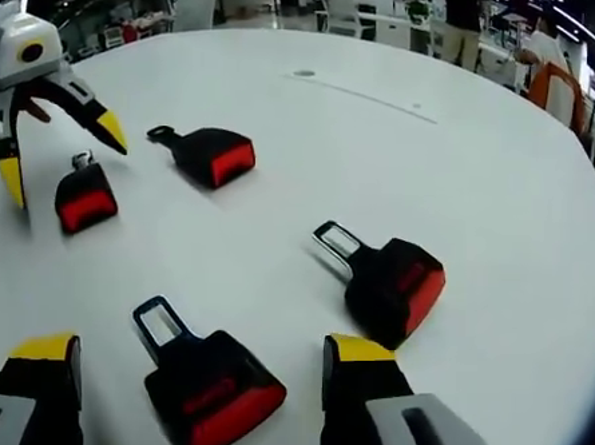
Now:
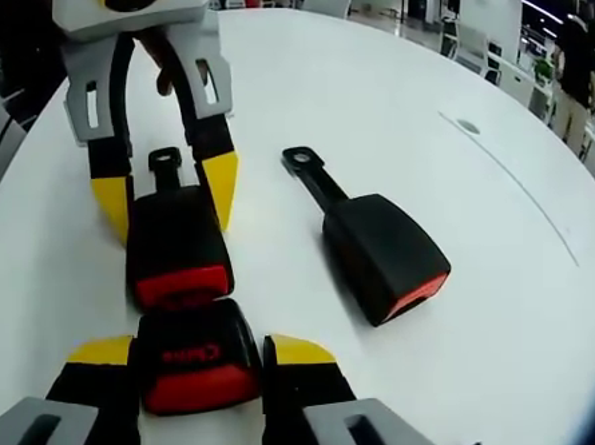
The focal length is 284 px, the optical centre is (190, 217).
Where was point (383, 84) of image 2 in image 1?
[230, 70]
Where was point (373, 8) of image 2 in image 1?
[248, 9]
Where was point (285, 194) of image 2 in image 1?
[151, 153]
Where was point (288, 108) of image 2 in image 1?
[152, 110]
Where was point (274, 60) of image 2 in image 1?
[144, 82]
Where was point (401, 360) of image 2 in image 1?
[241, 198]
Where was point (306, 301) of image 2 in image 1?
[170, 192]
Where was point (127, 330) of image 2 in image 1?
[73, 241]
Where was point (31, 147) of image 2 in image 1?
out of view
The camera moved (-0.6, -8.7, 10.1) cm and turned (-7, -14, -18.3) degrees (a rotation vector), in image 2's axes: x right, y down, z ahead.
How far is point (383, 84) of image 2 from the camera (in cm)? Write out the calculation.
Match in image 1: (230, 70)
Lens distortion: too large to triangulate
Depth by eye ≈ 32.8 cm
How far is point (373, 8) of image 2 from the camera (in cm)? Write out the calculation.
Match in image 1: (248, 9)
Lens distortion: too large to triangulate
Depth by eye ≈ 368.0 cm
